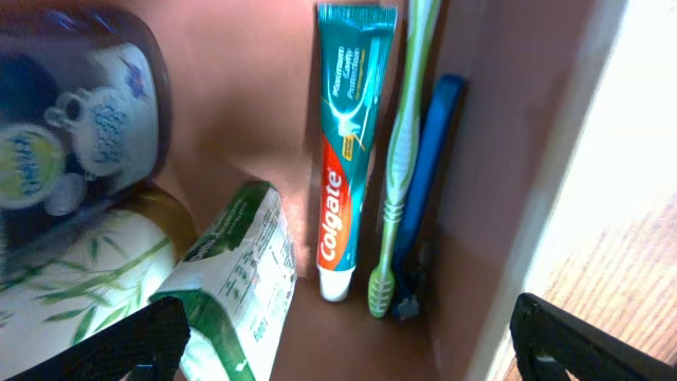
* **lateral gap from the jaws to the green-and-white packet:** left 4.2 cm
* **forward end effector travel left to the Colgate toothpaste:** 7.9 cm
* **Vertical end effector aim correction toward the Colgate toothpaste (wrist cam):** up
